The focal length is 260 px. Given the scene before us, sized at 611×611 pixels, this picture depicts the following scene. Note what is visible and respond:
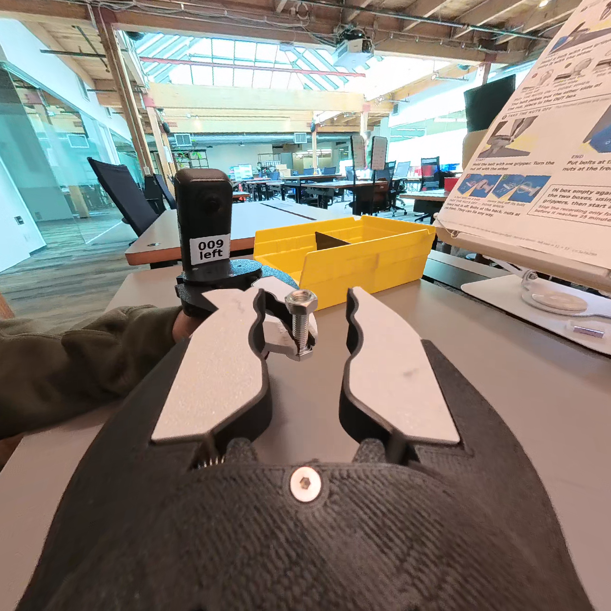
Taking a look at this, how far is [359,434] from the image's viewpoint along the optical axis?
0.241 feet

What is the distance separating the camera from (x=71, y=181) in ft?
14.955

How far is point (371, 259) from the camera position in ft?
1.380

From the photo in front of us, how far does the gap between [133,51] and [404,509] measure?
7003 mm

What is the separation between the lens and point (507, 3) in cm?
399.8

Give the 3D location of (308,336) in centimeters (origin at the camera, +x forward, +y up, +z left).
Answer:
(16.2, -1.9, -0.2)

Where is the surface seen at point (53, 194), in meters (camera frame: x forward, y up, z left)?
(4.266, 1.851, 4.192)

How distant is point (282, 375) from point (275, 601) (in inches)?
9.99

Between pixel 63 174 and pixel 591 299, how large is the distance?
6.438 meters

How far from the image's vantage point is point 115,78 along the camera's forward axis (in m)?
3.790

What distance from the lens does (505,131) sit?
14.93 inches

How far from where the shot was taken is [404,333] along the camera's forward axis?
0.095 meters

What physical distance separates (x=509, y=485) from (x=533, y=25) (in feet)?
25.802

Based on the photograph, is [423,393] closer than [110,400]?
Yes

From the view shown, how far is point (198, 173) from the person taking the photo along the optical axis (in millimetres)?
205

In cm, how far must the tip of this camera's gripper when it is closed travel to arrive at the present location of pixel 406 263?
38.0

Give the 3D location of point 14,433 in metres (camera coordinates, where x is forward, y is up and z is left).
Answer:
(0.239, -0.120, 0.272)

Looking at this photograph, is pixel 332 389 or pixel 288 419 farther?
pixel 332 389

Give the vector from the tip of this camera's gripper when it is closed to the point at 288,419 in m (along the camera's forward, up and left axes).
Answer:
(0.091, -0.113, 0.016)

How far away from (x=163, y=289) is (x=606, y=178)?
2.217 feet

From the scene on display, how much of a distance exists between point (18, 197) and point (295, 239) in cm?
575.7

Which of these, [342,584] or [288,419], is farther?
[288,419]

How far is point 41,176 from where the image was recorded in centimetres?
411.6

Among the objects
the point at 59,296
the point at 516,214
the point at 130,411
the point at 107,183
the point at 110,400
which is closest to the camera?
the point at 130,411

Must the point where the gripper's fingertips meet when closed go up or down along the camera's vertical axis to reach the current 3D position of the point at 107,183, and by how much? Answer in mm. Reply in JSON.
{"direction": "up", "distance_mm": 455}

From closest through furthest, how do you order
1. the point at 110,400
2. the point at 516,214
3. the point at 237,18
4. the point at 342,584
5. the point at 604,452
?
the point at 342,584, the point at 604,452, the point at 110,400, the point at 516,214, the point at 237,18

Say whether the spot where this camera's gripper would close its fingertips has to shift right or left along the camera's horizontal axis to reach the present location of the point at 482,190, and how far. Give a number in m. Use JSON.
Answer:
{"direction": "right", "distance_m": 0.264}
